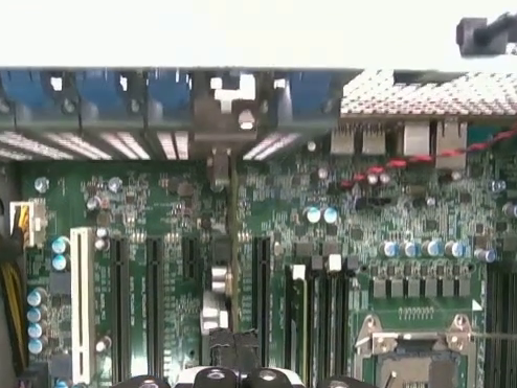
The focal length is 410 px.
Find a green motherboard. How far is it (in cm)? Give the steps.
Location: (359, 279)
Edge pixels: (27, 281), (487, 281)
Span in pixels = 487 − 27 = 460 px
Physical span ≈ 27.3 cm
Depth = focal length × physical span / span in pixels = 410 × 27.3 / 460 = 24.3 cm
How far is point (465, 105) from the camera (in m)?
0.186
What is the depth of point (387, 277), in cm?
24.4
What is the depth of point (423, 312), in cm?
24.6
